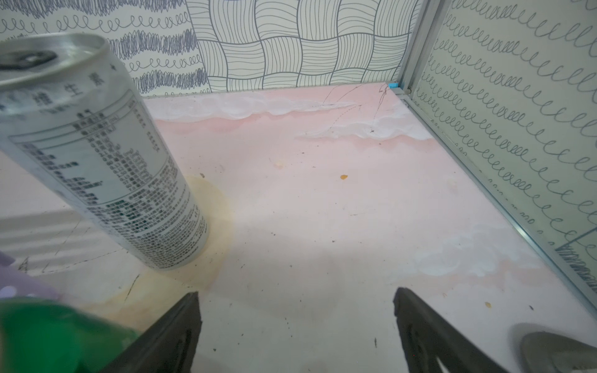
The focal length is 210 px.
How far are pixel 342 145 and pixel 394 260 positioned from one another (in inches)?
5.88

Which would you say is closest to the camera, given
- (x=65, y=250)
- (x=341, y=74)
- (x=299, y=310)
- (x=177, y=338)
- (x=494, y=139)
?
(x=177, y=338)

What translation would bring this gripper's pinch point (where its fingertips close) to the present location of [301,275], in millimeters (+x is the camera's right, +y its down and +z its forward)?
(4, 22, 79)

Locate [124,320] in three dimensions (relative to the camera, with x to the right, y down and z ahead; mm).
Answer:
(-125, 94, 153)

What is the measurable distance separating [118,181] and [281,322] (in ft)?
0.437

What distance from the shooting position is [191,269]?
0.581 ft

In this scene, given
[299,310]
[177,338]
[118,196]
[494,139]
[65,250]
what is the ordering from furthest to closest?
[494,139] > [65,250] > [299,310] > [118,196] > [177,338]

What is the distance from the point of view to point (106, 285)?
0.167 meters

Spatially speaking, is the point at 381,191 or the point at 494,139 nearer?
the point at 381,191

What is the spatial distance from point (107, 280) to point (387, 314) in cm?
22.4

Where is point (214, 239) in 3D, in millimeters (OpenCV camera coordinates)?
(-76, 49, 195)

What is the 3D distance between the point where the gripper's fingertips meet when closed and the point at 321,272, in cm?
8.6

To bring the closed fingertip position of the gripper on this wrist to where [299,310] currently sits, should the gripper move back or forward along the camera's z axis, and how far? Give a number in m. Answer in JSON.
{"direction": "forward", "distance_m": 0.063}

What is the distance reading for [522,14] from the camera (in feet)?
0.809

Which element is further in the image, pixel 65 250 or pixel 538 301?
pixel 65 250

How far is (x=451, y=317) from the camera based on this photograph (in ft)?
0.509

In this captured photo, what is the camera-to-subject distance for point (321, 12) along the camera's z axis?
13.62 inches

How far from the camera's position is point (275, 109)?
0.340 m

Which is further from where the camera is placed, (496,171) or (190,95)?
(190,95)

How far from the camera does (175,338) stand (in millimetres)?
77

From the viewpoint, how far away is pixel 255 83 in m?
0.410

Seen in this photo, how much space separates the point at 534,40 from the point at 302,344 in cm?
38.3

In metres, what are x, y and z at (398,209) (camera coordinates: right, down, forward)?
(0.106, 0.026, 0.217)

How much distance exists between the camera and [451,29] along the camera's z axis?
344mm

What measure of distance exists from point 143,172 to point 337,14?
385 millimetres

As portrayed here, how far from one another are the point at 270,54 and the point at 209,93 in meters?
0.138

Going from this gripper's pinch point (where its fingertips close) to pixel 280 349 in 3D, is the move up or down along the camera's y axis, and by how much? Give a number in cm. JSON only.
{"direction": "down", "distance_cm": 5.6}
